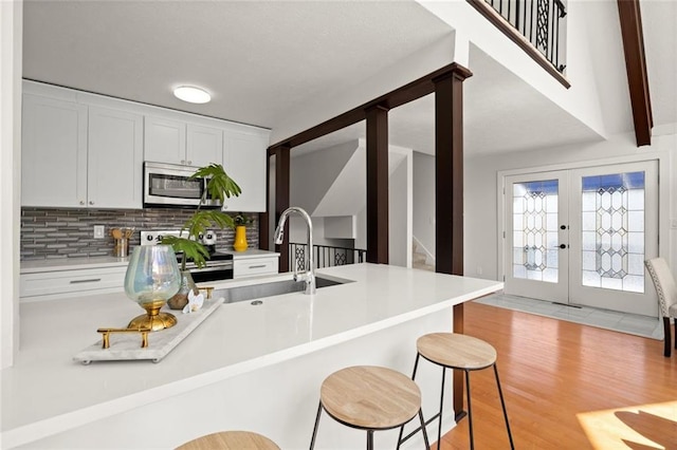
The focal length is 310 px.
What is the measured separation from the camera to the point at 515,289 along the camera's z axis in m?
4.94

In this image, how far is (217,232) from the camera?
3871 millimetres

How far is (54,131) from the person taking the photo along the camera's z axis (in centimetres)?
266

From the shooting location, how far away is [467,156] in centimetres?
541

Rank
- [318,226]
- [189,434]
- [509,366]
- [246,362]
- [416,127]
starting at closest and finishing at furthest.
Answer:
[246,362]
[189,434]
[509,366]
[416,127]
[318,226]

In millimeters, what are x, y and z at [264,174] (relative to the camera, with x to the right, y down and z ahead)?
(-924, -632, 3941)

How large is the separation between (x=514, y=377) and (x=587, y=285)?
272 cm

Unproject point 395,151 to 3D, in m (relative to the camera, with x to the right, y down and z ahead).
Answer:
(0.85, -1.10, 4.69)

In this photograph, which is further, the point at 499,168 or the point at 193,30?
the point at 499,168

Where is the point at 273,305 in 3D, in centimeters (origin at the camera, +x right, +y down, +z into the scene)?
(-25, 31, 121)

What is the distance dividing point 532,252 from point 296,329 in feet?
16.2

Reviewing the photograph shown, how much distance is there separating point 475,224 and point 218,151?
4231mm

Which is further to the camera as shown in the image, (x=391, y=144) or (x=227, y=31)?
(x=391, y=144)

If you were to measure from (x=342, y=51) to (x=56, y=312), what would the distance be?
2065 millimetres

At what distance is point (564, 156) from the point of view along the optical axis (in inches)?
173

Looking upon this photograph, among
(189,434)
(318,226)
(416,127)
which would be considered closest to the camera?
(189,434)

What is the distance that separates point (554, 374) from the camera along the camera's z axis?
2.49 metres

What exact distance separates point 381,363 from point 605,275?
13.7 ft

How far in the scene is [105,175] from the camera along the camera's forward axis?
2.89 meters

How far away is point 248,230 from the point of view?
4.21 meters

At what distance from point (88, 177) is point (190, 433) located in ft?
9.11

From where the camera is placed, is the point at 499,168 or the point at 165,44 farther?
the point at 499,168

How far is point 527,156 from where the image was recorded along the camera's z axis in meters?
4.76
